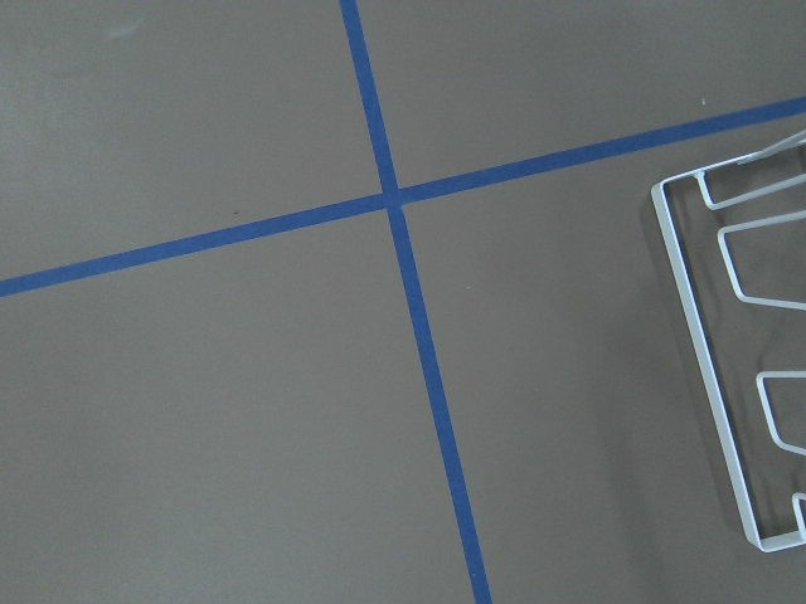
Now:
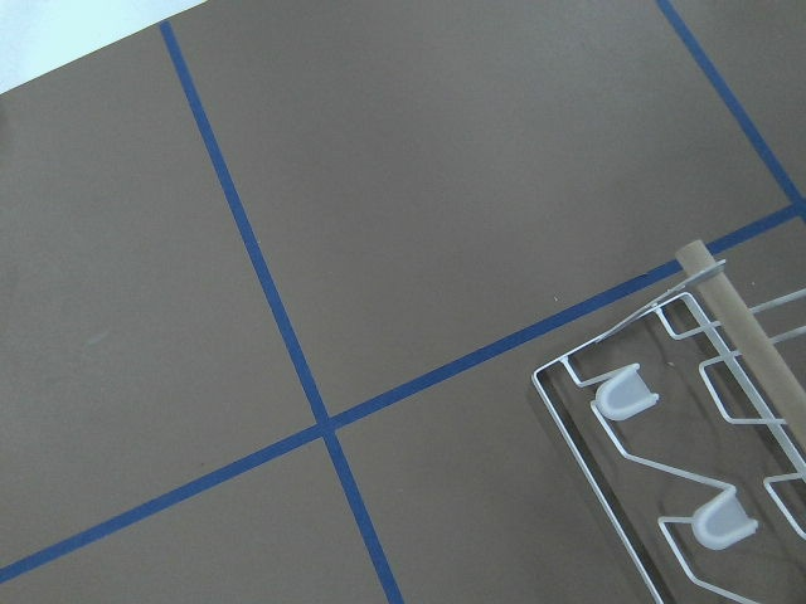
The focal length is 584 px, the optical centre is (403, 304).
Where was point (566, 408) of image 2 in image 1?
[681, 231]
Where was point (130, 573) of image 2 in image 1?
[136, 317]
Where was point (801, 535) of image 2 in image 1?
out of view
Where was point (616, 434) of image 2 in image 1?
[735, 269]
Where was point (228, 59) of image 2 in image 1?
out of view
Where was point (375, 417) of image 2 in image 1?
[455, 198]
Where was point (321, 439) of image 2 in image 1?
[384, 211]
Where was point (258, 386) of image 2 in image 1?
[318, 133]
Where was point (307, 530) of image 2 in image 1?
[351, 310]
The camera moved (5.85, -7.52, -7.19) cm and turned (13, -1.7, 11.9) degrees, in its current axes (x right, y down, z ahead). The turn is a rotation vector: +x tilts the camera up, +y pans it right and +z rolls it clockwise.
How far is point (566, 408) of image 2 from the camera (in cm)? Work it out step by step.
Match in image 1: (681, 231)
Lens distortion: small
Without the rotation = (681, 231) rotated by (-13, 1.7, -11.9) degrees = (691, 305)
Parallax in x = 691 - 566 = 125 px
Pixels from centre = 691 - 403 = 288 px
Depth = (focal length × move right - pixels from centre × move ahead) / parallax = (584 × 5.85 - 288 × (-7.19)) / 125 = (3416.4 - (-2070.72)) / 125 = 5487.12 / 125 = 43.9 cm
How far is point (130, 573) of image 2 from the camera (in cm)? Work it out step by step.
Match in image 1: (136, 317)
Lens distortion: small
Without the rotation = (136, 317) rotated by (-13, 1.7, -11.9) degrees = (169, 506)
Parallax in y = 506 - 573 = -67 px
Pixels from centre = 506 - 304 = 202 px
Depth = (focal length × move down - pixels from centre × move ahead) / parallax = (584 × (-7.52) - 202 × (-7.19)) / (-67) = (-4391.68 - (-1452.38)) / (-67) = -2939.3 / (-67) = 43.9 cm
